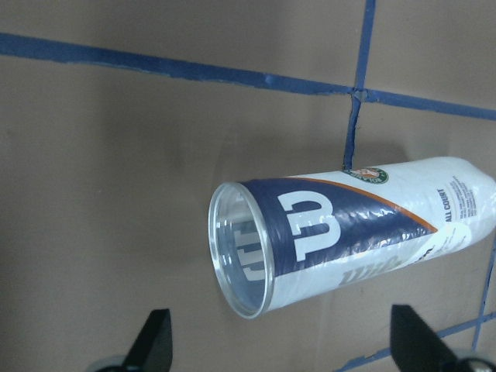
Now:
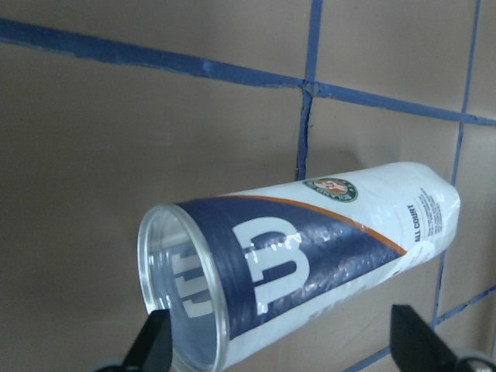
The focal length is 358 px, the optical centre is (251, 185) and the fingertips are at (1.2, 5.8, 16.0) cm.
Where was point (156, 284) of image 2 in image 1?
[221, 245]
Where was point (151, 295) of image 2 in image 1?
[217, 252]
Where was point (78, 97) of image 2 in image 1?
[171, 107]
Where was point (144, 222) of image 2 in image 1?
[214, 196]
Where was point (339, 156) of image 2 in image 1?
[385, 153]
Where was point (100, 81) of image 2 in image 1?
[187, 95]
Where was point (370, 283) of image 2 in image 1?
[401, 254]
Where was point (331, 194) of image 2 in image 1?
[363, 177]
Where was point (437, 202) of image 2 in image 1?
[470, 189]
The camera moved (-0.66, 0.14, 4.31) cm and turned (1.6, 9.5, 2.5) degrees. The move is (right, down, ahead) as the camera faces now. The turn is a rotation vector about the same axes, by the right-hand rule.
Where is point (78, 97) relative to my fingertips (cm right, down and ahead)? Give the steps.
In image 1: (171, 107)
Lens distortion: small
Corrected for the turn = (171, 107) rotated by (-1.6, -9.5, -2.5) degrees = (103, 119)
Parallax in x = 103 - 78 = 25 px
Pixels from centre = 103 - 251 = -148 px
Depth = (focal length × move right - pixels from centre × move ahead) / parallax = (358 × (-0.66) - (-148) × 4.31) / 25 = (-236.28 - (-637.88)) / 25 = 401.6 / 25 = 16.1 cm
Right of the camera = (x - centre x) × depth / focal length = (78 - 251) × 16.1 / 358 = -7.8 cm
Down from the camera = (y - centre y) × depth / focal length = (97 - 185) × 16.1 / 358 = -4.0 cm
From the fingertips = (right, down, depth) - fingertips = (-7.8, -4.0, 16.1) - (1.2, 5.8, 16.0) = (-9.0, -9.8, 0.1) cm
Between the fingers? no
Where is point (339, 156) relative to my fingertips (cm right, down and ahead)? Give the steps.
In image 1: (385, 153)
Lens distortion: small
Corrected for the turn = (385, 153) rotated by (-1.6, -9.5, -2.5) degrees = (319, 160)
Parallax in x = 319 - 339 = -20 px
Pixels from centre = 319 - 251 = 68 px
Depth = (focal length × move right - pixels from centre × move ahead) / parallax = (358 × (-0.66) - 68 × 4.31) / (-20) = (-236.28 - 293.08) / (-20) = -529.36 / (-20) = 26.5 cm
Right of the camera = (x - centre x) × depth / focal length = (339 - 251) × 26.5 / 358 = 6.5 cm
Down from the camera = (y - centre y) × depth / focal length = (156 - 185) × 26.5 / 358 = -2.1 cm
From the fingertips = (right, down, depth) - fingertips = (6.5, -2.1, 26.5) - (1.2, 5.8, 16.0) = (5.3, -7.9, 10.5) cm
Between the fingers? no
